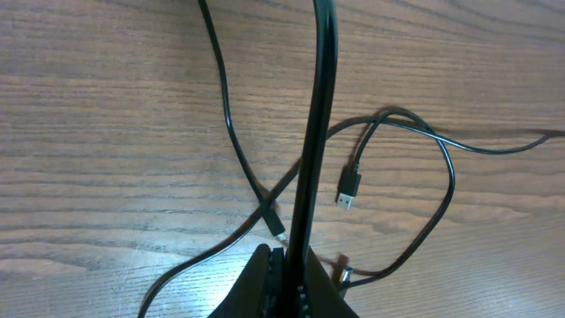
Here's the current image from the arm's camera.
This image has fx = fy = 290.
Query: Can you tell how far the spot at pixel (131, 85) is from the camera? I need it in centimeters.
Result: 21.1
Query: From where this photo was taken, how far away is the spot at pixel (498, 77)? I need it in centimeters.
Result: 30.0
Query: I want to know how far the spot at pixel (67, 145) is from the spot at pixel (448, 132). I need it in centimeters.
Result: 33.4
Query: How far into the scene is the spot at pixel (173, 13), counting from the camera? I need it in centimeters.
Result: 21.4
